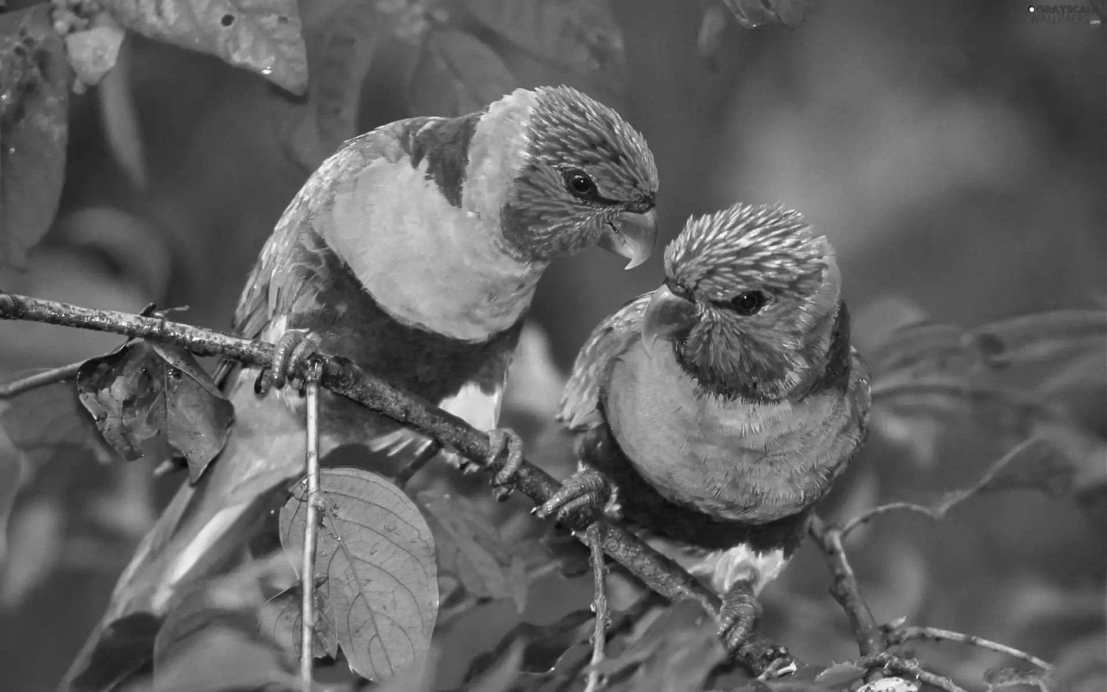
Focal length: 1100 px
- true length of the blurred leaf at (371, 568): 6.7 cm
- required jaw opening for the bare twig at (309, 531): 0.4 cm
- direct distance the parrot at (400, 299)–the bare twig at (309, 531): 8.5 cm
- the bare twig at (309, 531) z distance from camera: 31.8 cm
